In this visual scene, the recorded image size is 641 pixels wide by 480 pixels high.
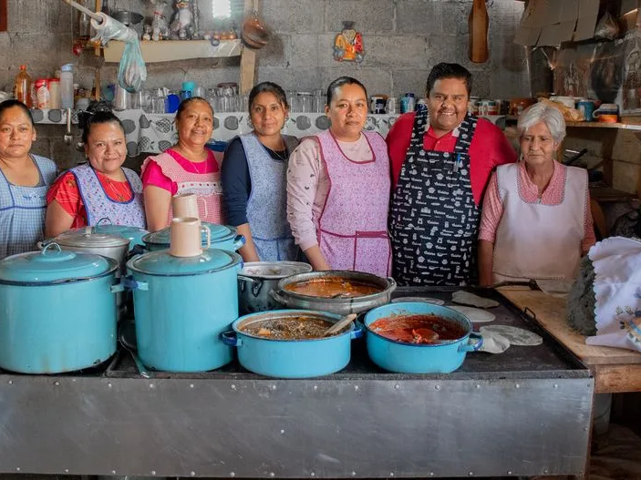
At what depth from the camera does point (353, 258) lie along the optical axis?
2818mm

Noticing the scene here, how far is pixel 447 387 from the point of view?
5.77 feet

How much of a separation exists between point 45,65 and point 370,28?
268 cm

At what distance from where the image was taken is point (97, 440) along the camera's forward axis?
69.5 inches

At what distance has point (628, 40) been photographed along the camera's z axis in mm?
3719

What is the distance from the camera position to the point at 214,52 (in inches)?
195

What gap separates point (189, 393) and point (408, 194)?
149 cm

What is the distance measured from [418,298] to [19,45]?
4.43 metres

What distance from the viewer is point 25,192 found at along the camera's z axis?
2833 millimetres

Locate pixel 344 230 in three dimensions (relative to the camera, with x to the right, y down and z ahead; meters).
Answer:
(0.10, -0.04, 2.79)

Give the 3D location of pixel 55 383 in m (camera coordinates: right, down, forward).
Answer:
(-0.72, 0.39, 1.74)

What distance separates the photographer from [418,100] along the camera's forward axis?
4.91 meters

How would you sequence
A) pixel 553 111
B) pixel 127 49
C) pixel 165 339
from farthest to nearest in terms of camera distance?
pixel 127 49
pixel 553 111
pixel 165 339

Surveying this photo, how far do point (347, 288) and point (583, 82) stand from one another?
9.71 ft

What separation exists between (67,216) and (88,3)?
123 inches

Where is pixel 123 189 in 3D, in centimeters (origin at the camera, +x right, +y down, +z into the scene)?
(-87, -22, 283)

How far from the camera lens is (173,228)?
5.77ft

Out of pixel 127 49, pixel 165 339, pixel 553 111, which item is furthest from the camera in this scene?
pixel 127 49

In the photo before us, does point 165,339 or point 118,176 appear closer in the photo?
point 165,339

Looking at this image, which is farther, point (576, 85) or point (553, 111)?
point (576, 85)

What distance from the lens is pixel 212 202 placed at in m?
2.93

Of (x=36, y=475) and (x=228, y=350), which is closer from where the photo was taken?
(x=228, y=350)

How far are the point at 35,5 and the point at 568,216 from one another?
4529mm
